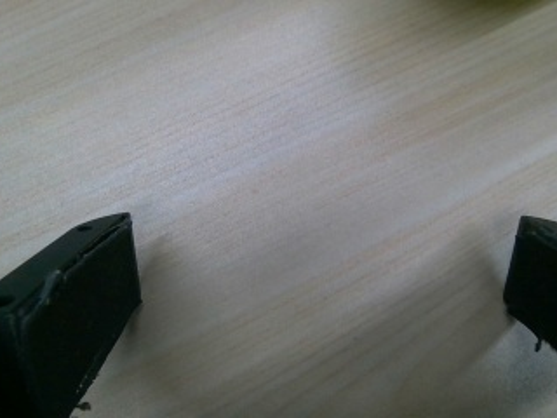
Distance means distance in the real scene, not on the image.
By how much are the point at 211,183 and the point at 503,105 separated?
8.7 cm

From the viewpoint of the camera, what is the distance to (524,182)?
0.333 ft

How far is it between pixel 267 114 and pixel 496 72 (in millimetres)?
69

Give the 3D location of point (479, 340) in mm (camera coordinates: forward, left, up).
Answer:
(93, -51, -33)

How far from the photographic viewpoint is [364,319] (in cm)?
9.5

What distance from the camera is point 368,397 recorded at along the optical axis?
9.1 cm

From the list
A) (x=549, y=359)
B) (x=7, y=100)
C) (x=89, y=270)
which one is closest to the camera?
(x=89, y=270)

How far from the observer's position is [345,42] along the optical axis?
0.373ft

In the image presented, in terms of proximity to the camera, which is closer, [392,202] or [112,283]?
[112,283]

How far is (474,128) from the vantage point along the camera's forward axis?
106 millimetres

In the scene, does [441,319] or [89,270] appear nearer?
[89,270]

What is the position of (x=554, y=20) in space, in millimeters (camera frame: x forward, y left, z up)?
(112, -84, 58)

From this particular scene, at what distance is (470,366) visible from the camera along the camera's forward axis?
9.2 centimetres

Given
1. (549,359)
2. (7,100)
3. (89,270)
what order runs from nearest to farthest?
1. (89,270)
2. (549,359)
3. (7,100)

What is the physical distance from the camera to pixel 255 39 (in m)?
0.115

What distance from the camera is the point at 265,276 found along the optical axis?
9.9cm

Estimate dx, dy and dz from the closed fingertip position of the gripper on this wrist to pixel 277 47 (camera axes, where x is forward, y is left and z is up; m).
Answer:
(0.001, 0.012, 0.056)

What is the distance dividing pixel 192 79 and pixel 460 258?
91 mm

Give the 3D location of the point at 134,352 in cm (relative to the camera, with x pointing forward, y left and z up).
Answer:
(9.6, 3.6, -3.6)

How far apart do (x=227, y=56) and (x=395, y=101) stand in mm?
52

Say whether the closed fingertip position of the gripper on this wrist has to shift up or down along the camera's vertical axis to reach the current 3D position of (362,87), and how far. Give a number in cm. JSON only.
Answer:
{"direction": "up", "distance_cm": 4.3}

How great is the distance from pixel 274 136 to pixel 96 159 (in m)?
0.051

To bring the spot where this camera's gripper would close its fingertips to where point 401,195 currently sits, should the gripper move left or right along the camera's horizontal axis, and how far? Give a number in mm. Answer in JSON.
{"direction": "right", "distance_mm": 21}

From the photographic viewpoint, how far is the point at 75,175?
10.7 cm

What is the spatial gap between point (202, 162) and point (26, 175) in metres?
0.050

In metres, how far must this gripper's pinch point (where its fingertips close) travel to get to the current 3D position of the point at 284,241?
0.016

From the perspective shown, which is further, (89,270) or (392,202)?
(392,202)
